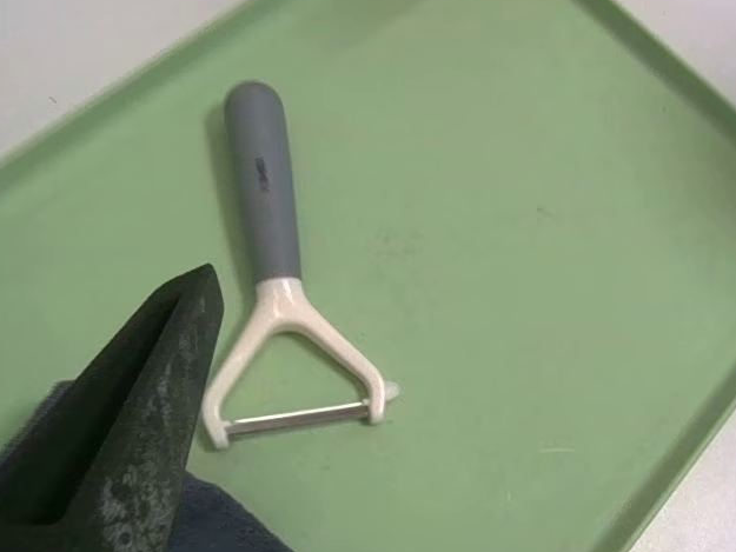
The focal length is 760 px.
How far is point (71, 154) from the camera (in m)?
0.301
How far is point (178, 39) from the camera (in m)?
0.331
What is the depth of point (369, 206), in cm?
31.9
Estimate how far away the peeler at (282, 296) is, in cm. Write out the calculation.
Real size ≈ 13.7 cm
Edge pixels: (246, 82), (304, 425)
Apparent size = √((304 - 246)² + (425 - 82)²) = 348 px
Distance from the camera = focal length · real size / apparent size = 760 · 13.7 / 348 = 29.9 cm
